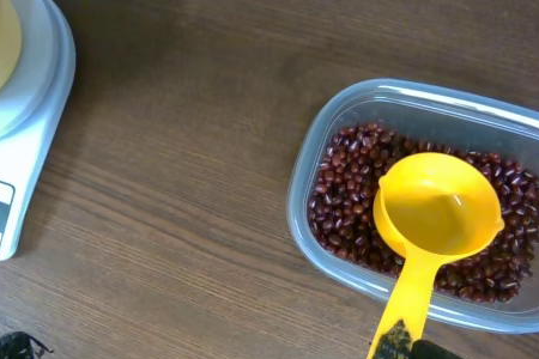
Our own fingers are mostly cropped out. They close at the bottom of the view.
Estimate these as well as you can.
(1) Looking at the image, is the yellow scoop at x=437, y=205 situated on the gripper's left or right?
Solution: Right
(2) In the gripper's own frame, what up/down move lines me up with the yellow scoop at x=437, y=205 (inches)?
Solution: 0.9 in down
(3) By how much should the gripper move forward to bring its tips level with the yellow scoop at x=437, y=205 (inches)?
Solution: About 5.8 in
